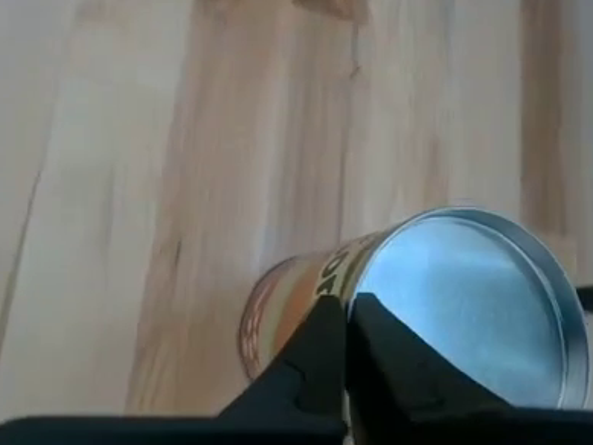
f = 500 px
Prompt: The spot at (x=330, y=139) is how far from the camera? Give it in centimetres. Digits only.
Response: 21.9

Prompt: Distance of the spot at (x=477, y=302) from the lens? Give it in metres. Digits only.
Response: 0.123

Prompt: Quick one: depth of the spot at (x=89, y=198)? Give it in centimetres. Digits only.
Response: 18.3

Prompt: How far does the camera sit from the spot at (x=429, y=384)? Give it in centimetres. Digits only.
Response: 6.5

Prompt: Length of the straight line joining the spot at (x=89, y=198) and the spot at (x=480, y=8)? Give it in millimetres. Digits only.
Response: 213

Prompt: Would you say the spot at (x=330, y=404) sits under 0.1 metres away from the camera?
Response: yes

